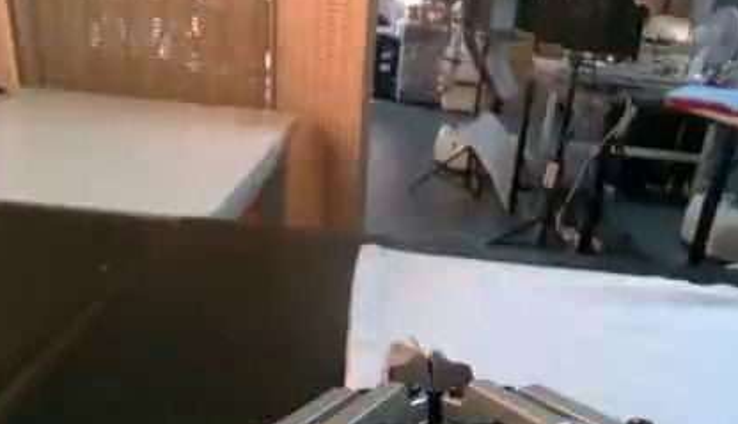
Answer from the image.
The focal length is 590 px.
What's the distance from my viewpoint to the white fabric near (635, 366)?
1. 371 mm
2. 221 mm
1.

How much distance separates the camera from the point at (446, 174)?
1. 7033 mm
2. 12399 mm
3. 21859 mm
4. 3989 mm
4.

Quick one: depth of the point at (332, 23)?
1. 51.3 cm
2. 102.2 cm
2.

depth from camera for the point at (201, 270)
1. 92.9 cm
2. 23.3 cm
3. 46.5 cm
3.

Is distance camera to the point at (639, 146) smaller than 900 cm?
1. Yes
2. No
1.

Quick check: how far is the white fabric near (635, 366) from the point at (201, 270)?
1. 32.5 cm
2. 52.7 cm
1.

